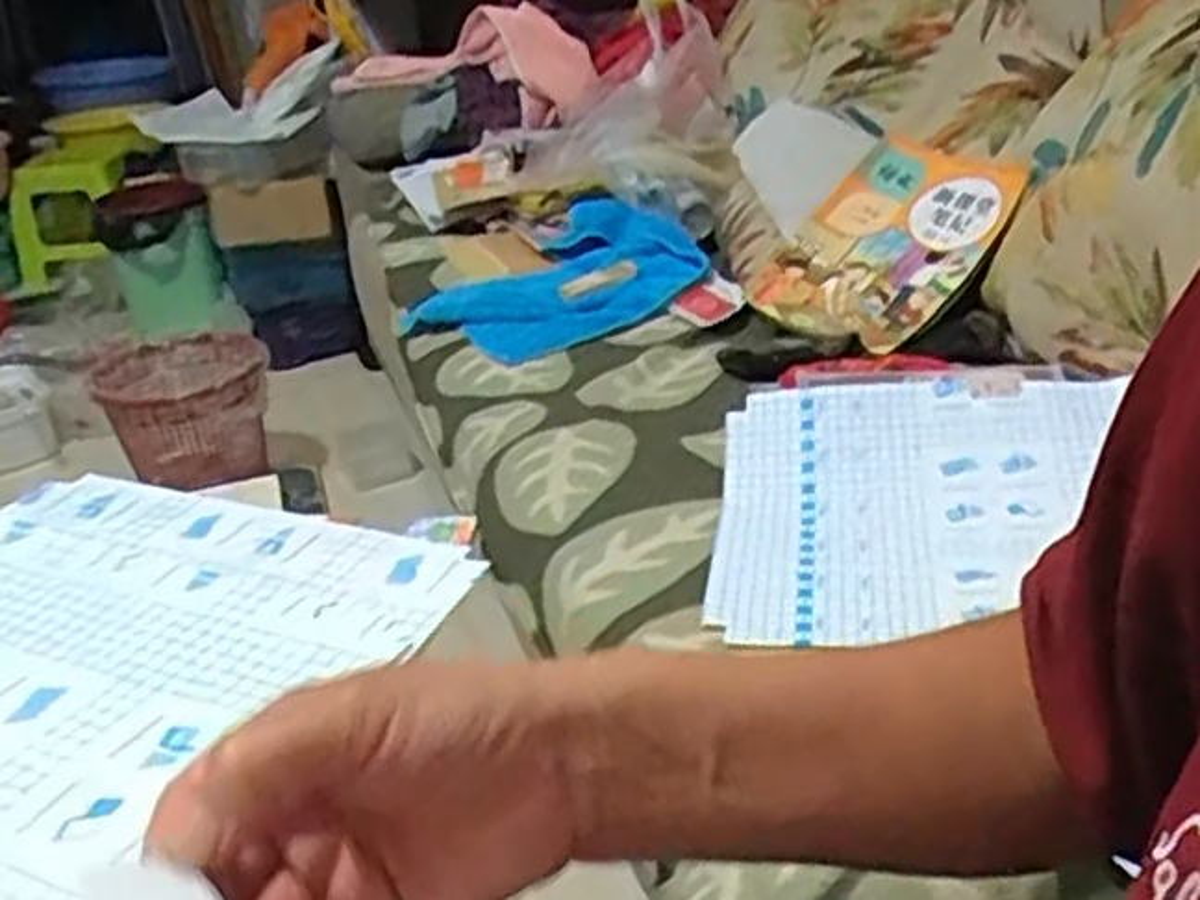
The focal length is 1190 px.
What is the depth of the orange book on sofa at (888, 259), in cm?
123.1
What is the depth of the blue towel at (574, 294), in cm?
138.3
